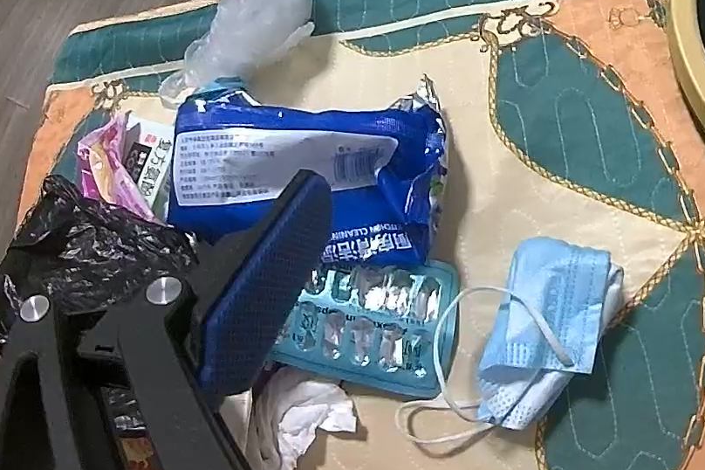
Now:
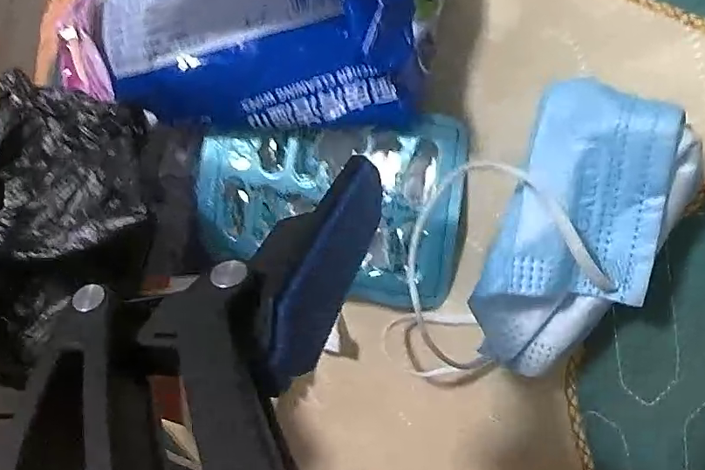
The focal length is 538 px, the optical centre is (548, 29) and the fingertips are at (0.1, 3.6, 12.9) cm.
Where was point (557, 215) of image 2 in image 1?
[534, 315]
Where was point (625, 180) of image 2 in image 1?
[576, 295]
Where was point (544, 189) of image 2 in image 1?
[525, 300]
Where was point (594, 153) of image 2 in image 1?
[556, 279]
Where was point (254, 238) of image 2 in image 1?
[292, 342]
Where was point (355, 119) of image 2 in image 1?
[380, 260]
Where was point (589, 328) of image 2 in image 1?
[553, 398]
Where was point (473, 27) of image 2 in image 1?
[462, 204]
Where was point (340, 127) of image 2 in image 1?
[368, 265]
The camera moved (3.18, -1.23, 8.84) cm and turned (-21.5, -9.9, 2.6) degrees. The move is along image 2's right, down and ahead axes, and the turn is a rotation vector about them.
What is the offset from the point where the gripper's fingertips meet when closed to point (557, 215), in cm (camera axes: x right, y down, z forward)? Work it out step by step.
Match in image 1: (534, 315)
Lens distortion: too large to triangulate
Depth ≈ 13.2 cm
Right of the camera ≈ 0.2 cm
Down from the camera ≈ 4.8 cm
From the fingertips = (right, down, depth) - fingertips = (0.2, 4.8, 13.2) - (0.1, 3.6, 12.9) = (0.1, 1.2, 0.3) cm
Between the fingers? maybe
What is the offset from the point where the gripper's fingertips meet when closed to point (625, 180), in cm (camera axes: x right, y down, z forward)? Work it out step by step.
Match in image 1: (576, 295)
Lens distortion: too large to triangulate
Depth ≈ 13.7 cm
Right of the camera ≈ 2.0 cm
Down from the camera ≈ 4.0 cm
From the fingertips = (right, down, depth) - fingertips = (2.0, 4.0, 13.7) - (0.1, 3.6, 12.9) = (1.9, 0.4, 0.8) cm
Between the fingers? maybe
